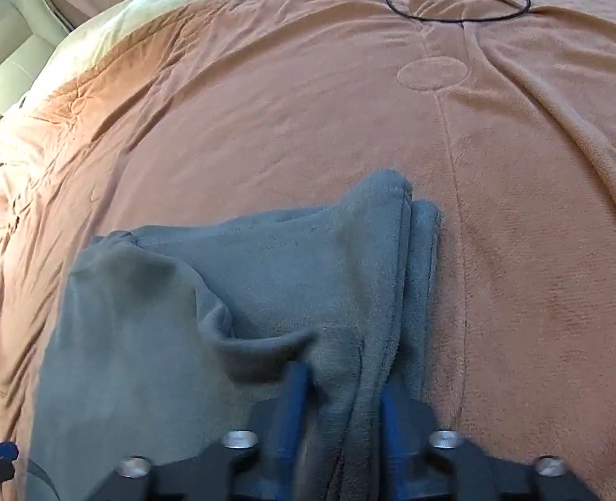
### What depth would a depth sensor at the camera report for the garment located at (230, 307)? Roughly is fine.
14 cm

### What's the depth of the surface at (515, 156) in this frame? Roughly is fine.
16 cm

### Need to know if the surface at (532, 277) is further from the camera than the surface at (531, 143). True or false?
false

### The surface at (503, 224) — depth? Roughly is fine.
14 cm

